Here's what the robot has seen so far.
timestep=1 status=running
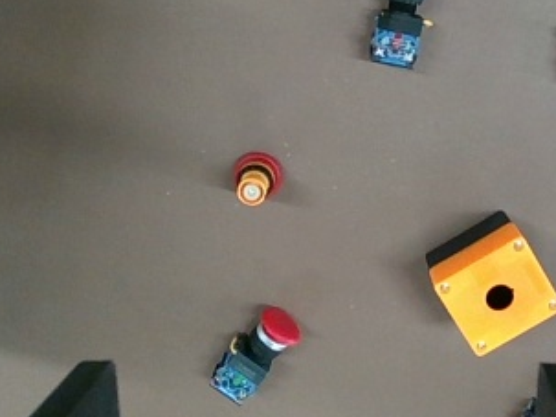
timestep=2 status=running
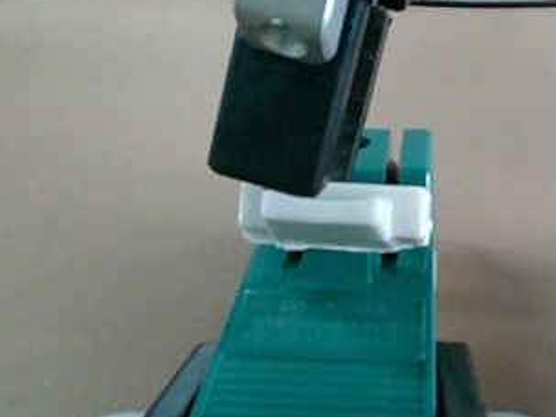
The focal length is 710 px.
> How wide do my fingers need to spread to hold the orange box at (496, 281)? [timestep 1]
About 7.9 cm.
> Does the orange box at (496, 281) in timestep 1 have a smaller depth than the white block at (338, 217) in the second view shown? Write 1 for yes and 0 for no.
0
